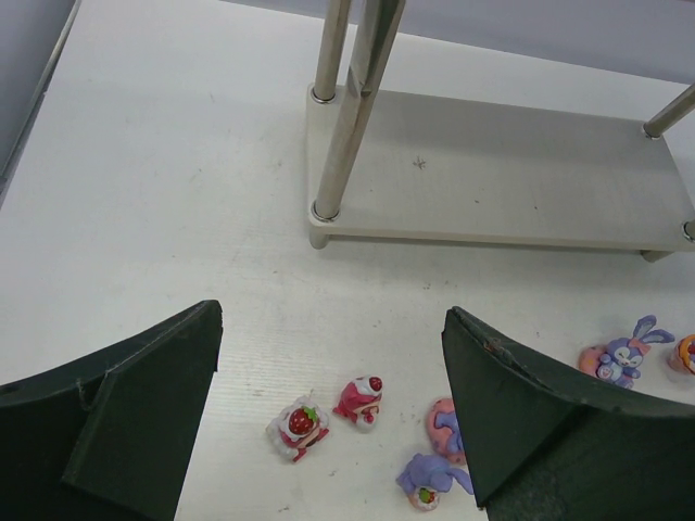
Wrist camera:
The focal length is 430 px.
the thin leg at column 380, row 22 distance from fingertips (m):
0.181
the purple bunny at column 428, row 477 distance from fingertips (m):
0.281
